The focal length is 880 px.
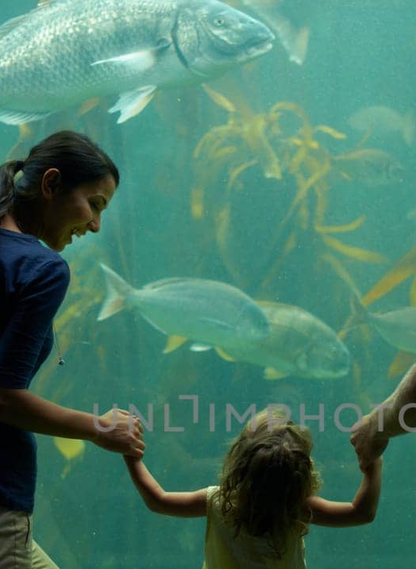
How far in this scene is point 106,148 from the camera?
5.30 meters

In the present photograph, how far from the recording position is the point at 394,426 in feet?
5.68

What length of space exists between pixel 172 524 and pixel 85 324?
1.50 meters

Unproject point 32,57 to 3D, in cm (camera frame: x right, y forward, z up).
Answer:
(-64, 344, 82)

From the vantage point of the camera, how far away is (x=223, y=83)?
560cm

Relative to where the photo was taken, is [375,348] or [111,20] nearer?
[111,20]

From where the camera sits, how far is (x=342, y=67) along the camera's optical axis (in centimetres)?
664

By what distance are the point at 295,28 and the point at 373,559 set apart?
11.1ft

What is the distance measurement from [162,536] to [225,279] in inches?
75.1

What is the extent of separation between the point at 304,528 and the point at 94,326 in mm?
3540

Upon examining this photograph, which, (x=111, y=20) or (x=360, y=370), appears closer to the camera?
(x=111, y=20)

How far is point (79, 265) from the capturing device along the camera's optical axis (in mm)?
5092

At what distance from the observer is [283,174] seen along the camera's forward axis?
5.72 metres

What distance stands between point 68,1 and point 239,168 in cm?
198

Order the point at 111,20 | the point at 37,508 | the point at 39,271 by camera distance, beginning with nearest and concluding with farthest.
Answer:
1. the point at 39,271
2. the point at 111,20
3. the point at 37,508

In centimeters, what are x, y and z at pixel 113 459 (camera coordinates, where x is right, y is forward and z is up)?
(-65, 595, -119)

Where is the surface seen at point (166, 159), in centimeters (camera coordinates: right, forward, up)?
(-25, 568, 76)

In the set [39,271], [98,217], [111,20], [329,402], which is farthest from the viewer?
[329,402]

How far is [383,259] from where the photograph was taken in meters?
5.73

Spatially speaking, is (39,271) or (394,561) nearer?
(39,271)

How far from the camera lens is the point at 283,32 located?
469 centimetres

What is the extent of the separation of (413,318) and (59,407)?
2.88 meters

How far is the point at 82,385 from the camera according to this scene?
552 cm
